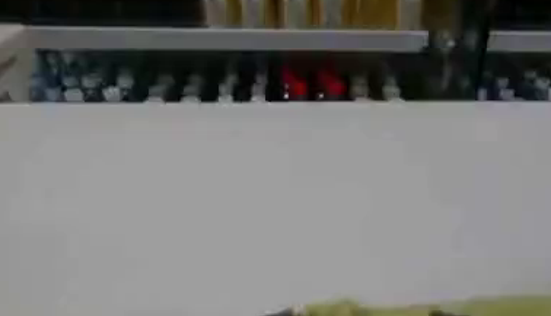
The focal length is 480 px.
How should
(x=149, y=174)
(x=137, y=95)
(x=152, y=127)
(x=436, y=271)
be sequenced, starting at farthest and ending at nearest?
(x=137, y=95)
(x=152, y=127)
(x=149, y=174)
(x=436, y=271)

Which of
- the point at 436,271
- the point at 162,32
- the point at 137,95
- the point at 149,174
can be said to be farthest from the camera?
the point at 137,95

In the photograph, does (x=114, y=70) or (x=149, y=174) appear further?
(x=114, y=70)

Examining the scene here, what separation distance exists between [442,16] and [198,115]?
0.603 metres

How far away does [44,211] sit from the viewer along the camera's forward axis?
0.324m

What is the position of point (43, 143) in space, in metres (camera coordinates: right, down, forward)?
(-0.181, -0.010, 0.407)

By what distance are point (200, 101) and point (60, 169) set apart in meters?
0.691

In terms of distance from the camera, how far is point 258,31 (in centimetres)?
93.0

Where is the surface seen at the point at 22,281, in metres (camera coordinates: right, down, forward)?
(-0.133, 0.066, 0.267)

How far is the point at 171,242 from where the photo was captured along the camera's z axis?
291 mm

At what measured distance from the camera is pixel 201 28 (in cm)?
95.5

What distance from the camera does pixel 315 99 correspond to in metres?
1.028

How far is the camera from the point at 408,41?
924 millimetres

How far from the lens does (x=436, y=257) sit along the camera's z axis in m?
0.269

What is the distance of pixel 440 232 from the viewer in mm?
289

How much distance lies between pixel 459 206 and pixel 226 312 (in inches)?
6.77

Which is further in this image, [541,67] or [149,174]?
[541,67]

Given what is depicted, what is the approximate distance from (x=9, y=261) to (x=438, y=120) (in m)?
0.342

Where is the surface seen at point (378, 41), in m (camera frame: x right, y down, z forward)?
(0.198, -0.222, 0.927)

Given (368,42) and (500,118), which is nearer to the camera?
(500,118)

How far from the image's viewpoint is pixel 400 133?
409 mm

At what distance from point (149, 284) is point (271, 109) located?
0.758 feet

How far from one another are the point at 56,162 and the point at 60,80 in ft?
2.754
